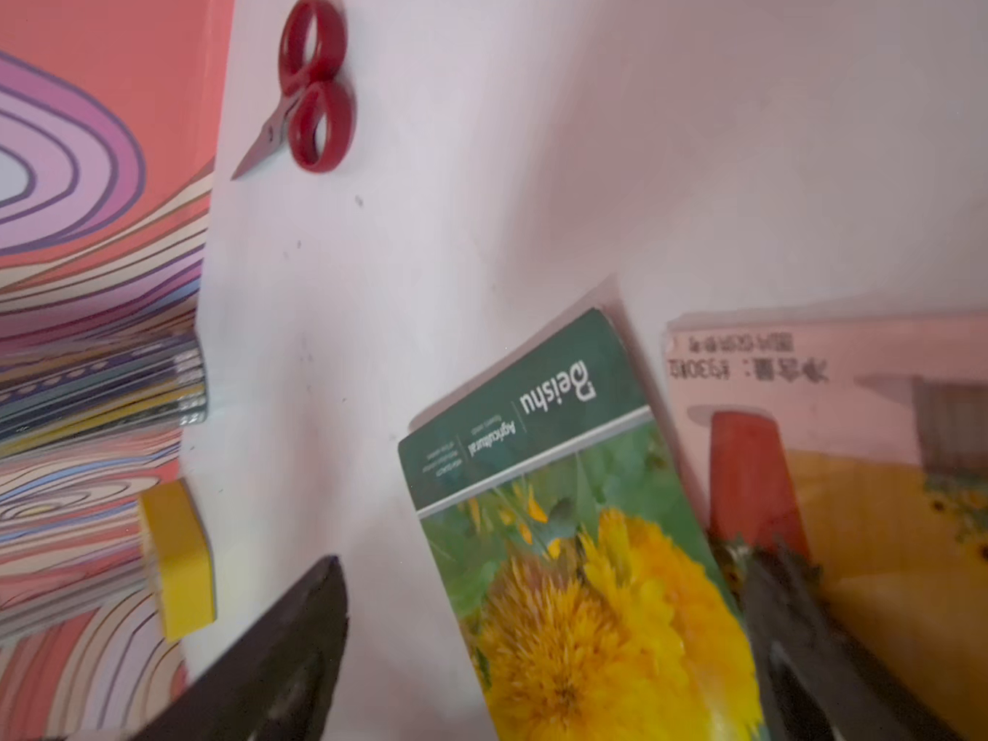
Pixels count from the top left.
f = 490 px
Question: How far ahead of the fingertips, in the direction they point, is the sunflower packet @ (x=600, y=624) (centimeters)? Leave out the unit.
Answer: 1.7

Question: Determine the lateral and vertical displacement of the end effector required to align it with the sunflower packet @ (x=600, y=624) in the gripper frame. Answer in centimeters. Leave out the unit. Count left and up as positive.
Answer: (-1.2, -3.9)

